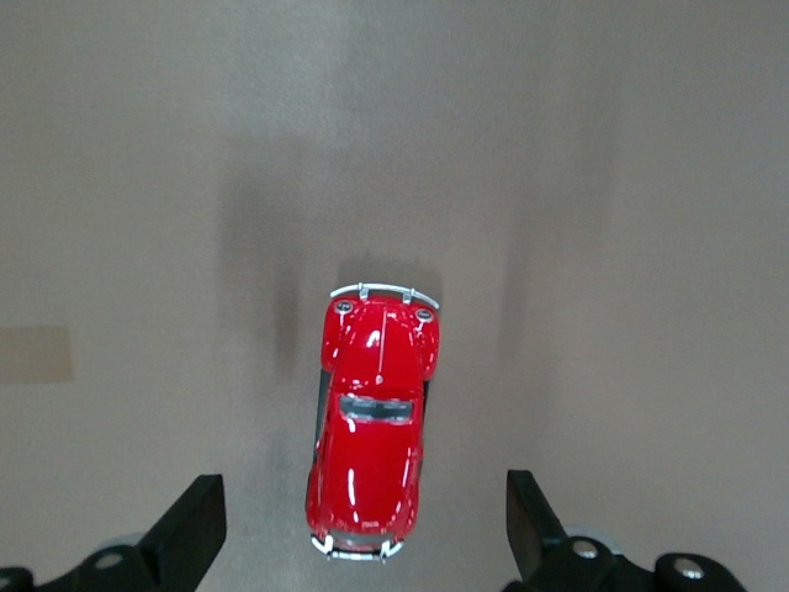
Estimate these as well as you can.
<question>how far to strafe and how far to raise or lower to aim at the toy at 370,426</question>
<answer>right: 0.0 centimeters, up: 1.6 centimeters</answer>
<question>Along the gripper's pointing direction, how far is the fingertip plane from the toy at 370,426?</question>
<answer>1.0 centimeters</answer>
